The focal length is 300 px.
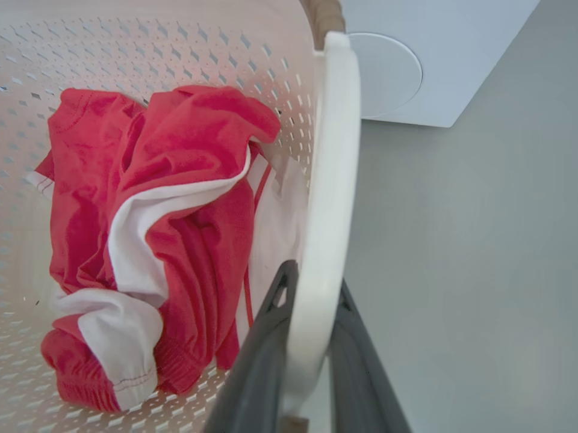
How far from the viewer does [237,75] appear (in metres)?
0.16

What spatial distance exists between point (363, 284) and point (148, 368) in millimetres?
143

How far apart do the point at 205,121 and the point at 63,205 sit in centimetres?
12.3

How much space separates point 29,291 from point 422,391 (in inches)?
11.45

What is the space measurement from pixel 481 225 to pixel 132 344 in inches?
8.95

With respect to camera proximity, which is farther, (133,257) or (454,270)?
(454,270)

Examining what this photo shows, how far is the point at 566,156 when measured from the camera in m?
0.20

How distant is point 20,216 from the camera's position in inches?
8.94

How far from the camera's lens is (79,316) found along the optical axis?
0.14 meters

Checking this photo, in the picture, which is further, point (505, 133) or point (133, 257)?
point (505, 133)

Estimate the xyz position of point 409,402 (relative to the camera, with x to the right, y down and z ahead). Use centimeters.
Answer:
(8.2, 12.8, 20.0)

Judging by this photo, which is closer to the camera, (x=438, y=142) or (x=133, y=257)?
(x=133, y=257)

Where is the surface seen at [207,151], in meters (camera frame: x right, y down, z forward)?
(-0.038, -0.030, 0.140)

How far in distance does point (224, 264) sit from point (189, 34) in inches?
4.65

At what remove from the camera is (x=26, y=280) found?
22.2cm

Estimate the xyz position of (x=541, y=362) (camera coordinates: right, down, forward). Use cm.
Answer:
(16.9, 9.8, 18.7)

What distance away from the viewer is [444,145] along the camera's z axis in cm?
21.9

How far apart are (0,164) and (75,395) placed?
7.01 inches

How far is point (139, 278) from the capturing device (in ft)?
0.46

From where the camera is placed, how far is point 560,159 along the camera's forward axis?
203 mm

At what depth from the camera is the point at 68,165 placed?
20.2cm
